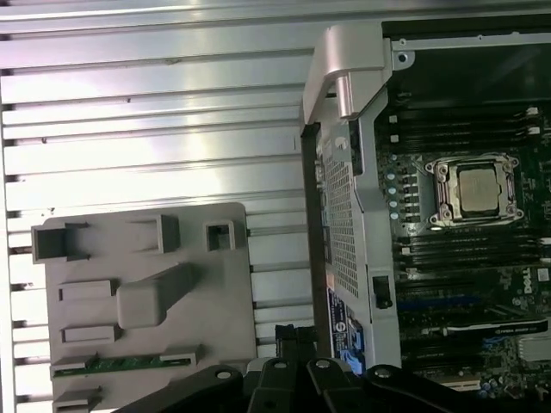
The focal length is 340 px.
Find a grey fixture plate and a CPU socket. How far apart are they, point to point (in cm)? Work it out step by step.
Grey fixture plate: at (147, 259), depth ~ 36.1 cm
CPU socket: at (475, 190), depth ~ 35.3 cm
Offset in the image plane ~ 35.3 cm
Depth offset = 36.1 - 35.3 = 0.8 cm
Straight-line distance = sqrt(offset in the image plane**2 + depth offset**2) = sqrt(35.3**2 + 0.8**2) = 35.3 cm
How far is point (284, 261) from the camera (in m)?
0.372
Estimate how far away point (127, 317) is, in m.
0.224
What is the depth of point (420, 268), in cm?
35.4
